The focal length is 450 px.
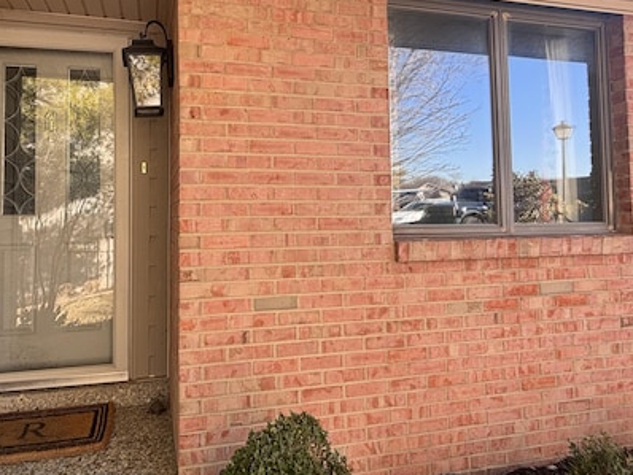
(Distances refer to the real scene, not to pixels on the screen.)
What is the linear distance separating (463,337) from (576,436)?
920 mm

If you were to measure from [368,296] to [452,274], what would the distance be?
0.49m

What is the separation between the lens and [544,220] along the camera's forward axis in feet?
9.59

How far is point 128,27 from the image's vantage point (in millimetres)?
2658

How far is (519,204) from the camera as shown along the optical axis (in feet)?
9.38

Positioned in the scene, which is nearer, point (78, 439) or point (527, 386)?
point (78, 439)

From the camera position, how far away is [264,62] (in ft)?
6.76

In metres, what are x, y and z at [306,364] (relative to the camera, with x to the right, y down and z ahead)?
(-0.07, 0.59, 2.22)

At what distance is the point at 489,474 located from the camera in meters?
2.63

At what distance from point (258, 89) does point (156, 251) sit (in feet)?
4.44

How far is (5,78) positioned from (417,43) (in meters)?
2.54

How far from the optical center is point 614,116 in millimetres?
2977

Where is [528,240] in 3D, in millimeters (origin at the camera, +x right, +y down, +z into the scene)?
(1110, 0, 2636)

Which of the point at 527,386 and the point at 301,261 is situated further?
the point at 527,386

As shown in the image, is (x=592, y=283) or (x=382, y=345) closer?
(x=382, y=345)

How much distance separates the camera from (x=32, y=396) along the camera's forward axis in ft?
8.39

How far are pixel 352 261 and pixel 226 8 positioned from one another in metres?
1.35

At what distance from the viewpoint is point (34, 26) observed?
8.08ft

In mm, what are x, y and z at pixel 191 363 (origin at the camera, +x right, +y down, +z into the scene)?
(-567, 554, 2005)

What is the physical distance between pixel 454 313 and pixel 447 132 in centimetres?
101

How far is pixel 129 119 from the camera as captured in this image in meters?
2.73
